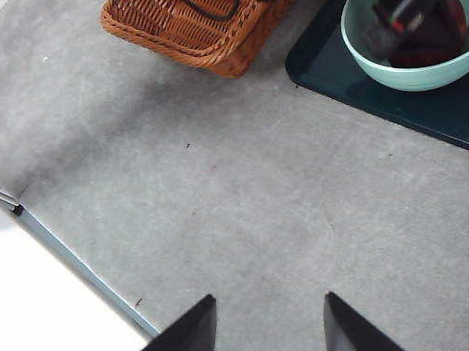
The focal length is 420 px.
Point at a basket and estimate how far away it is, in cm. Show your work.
Pixel: (186, 25)
Endpoints: (106, 30), (272, 30)
Apparent size = 272 - 106 = 166 px
True size ≈ 17.4 cm
Distance from the camera = focal length · true size / apparent size = 420 · 17.4 / 166 = 44.0 cm
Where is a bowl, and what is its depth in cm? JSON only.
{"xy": [425, 72], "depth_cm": 29.7}
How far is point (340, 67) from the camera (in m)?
0.39
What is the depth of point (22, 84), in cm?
57.0
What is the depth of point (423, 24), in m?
0.30
